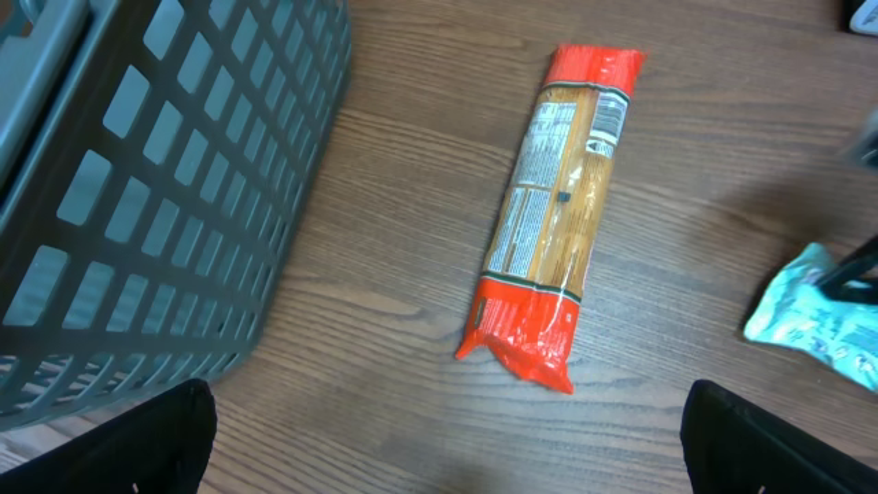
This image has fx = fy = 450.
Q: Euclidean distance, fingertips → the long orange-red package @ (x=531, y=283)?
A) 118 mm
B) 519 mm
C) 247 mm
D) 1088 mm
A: C
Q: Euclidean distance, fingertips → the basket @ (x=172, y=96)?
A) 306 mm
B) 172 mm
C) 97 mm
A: B
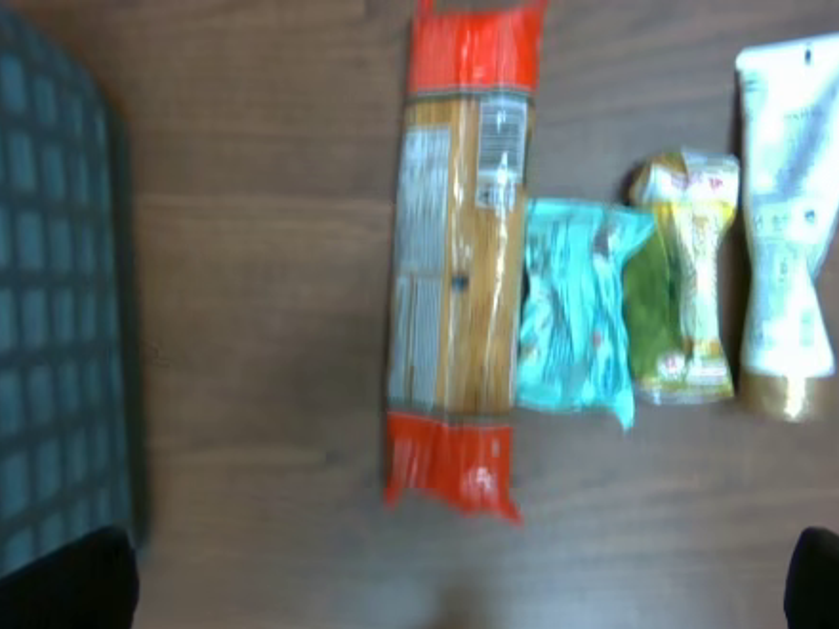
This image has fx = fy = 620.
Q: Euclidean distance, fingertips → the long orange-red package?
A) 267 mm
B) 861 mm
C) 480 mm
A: A
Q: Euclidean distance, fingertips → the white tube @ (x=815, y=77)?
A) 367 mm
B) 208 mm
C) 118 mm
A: A
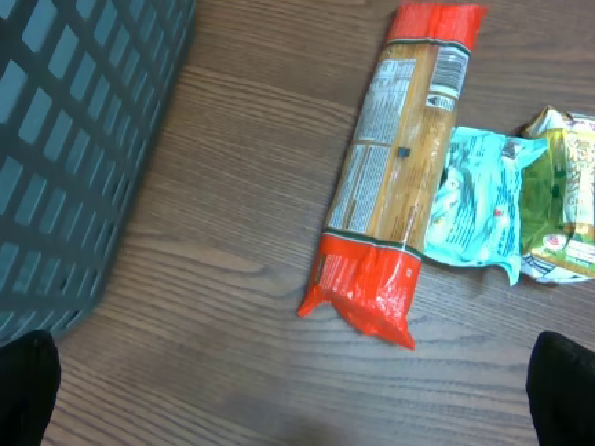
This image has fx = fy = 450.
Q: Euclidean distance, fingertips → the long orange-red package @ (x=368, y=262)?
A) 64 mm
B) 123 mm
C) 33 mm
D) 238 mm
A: D
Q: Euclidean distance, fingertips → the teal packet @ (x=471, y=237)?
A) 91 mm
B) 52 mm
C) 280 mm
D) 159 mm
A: C
